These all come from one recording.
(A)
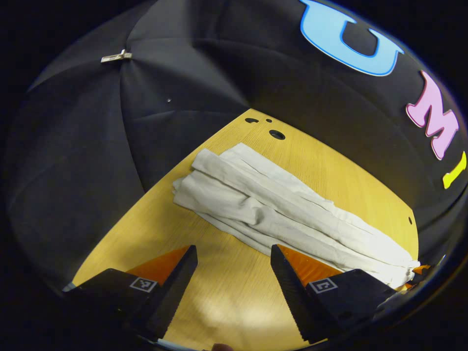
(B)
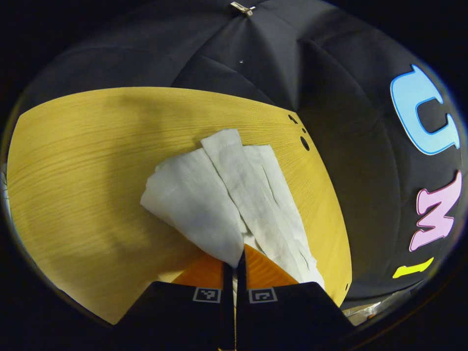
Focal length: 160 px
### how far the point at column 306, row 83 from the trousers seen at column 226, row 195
607 millimeters

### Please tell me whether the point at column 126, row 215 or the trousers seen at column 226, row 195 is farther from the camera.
The trousers seen at column 226, row 195

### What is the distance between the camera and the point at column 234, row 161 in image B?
175 millimeters

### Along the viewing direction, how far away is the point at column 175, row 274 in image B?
90 millimeters

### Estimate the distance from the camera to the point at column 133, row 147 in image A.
474 millimeters

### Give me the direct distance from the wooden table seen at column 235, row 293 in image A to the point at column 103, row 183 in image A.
547 millimeters

